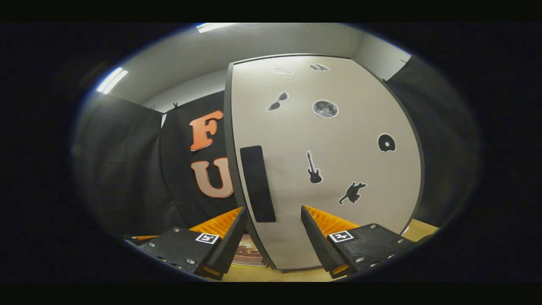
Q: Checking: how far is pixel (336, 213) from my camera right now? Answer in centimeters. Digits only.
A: 16.3
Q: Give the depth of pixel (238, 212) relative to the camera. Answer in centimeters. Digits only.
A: 12.5
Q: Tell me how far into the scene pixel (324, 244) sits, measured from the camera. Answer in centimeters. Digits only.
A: 6.2
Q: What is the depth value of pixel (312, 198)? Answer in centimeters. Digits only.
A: 17.3
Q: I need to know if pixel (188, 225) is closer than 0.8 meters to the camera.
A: Yes
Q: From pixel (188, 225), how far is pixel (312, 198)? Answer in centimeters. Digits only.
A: 62.4
